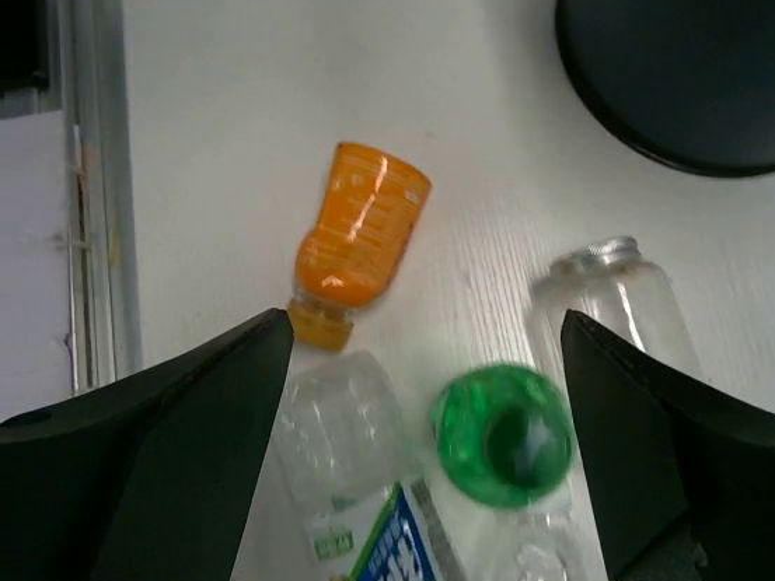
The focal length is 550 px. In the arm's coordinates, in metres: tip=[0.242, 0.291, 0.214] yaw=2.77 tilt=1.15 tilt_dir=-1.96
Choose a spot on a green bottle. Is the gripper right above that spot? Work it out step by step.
Green bottle: at (502, 433)
Spot straight below the gripper: (421, 372)
Gap right in the picture ≈ 0.028 m
Gap up in the picture ≈ -0.030 m
Picture right, in the arm's axes = (cos(yaw), sin(yaw)) = (cos(2.77), sin(2.77)) = (-0.932, 0.363)
Picture up, in the arm's axes = (-sin(yaw), cos(yaw)) = (-0.363, -0.932)
Move = gap right * picture right + gap up * picture up = 0.028 * (-0.932, 0.363) + (-0.030) * (-0.363, -0.932) = (-0.015, 0.038) m
Target = tip + move = (0.242, 0.291) + (-0.015, 0.038) = (0.227, 0.329) m
Distance to move = sqrt((-0.015)^2 + 0.038^2) = 0.041 m
Lined up (within 0.02 m)? 0.041 >= 0.02, so no
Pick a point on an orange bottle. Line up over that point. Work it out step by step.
Orange bottle: at (358, 234)
Spot straight below the gripper: (421, 372)
Gap right in the picture ≈ -0.037 m
Gap up in the picture ≈ 0.071 m
Picture right, in the arm's axes = (cos(yaw), sin(yaw)) = (cos(2.77), sin(2.77)) = (-0.932, 0.363)
Picture up, in the arm's axes = (-sin(yaw), cos(yaw)) = (-0.363, -0.932)
Move = gap right * picture right + gap up * picture up = -0.037 * (-0.932, 0.363) + 0.071 * (-0.363, -0.932) = (0.009, -0.080) m
Target = tip + move = (0.242, 0.291) + (0.009, -0.080) = (0.251, 0.211) m
Distance to move = sqrt(0.009^2 + (-0.080)^2) = 0.081 m
Already lined up (within 0.02 m)? 0.081 >= 0.02, so no
